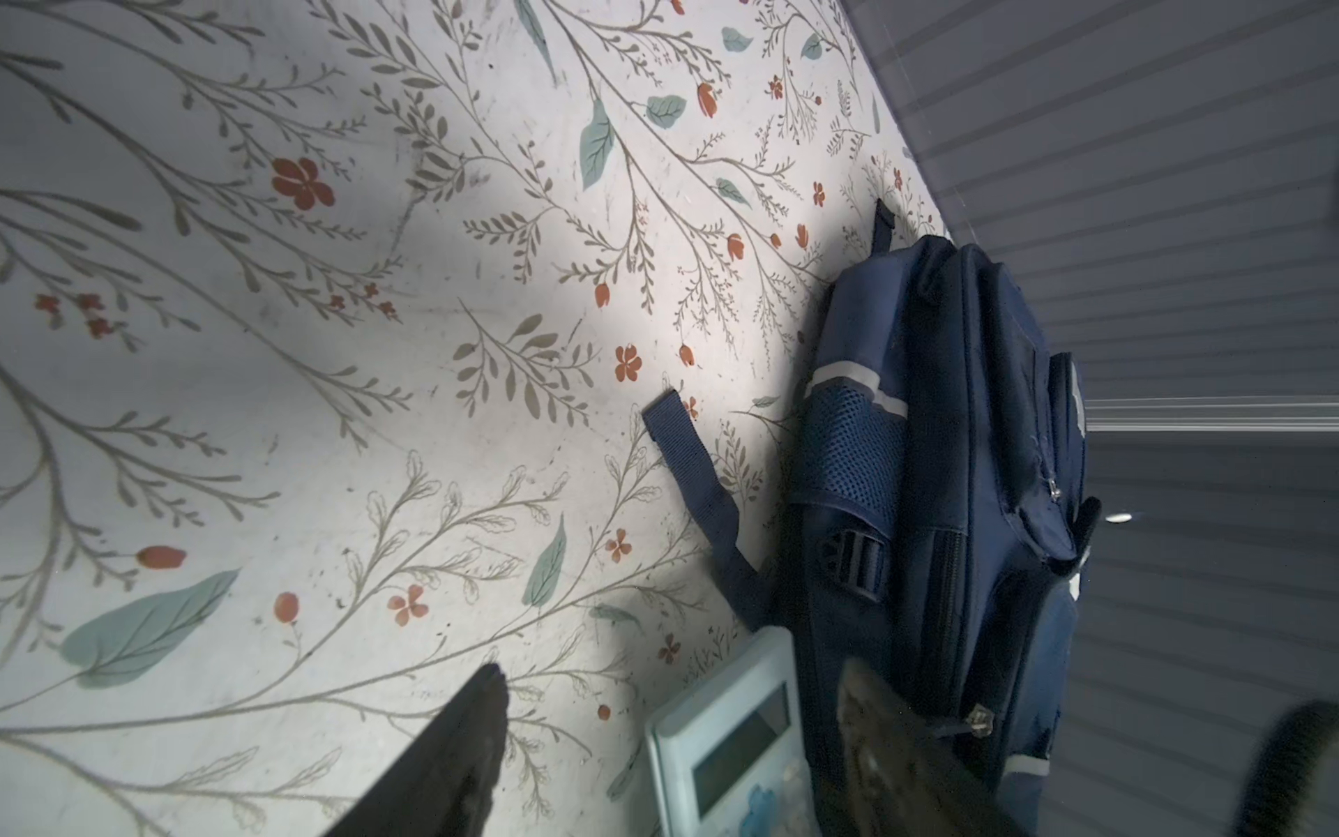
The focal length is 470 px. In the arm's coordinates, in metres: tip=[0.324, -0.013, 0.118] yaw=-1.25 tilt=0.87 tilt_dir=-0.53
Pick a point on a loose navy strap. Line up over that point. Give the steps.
Loose navy strap: pixel (689, 464)
Going straight down, the gripper lands at: (473, 581)
Error right in the picture ≈ 0.107 m
Error up in the picture ≈ 0.037 m
Picture right, in the arm's axes = (cos(yaw), sin(yaw)) = (cos(-1.25), sin(-1.25)) = (0.315, -0.949)
Picture up, in the arm's axes = (-sin(yaw), cos(yaw)) = (0.949, 0.315)
Move = error right * picture right + error up * picture up = 0.107 * (0.315, -0.949) + 0.037 * (0.949, 0.315) = (0.069, -0.090) m
Target = tip + move = (0.324, -0.013) + (0.069, -0.090) = (0.393, -0.103) m
Distance to move = sqrt(0.069^2 + (-0.090)^2) = 0.113 m
Already lined up (within 0.02 m)? 0.113 >= 0.02, so no
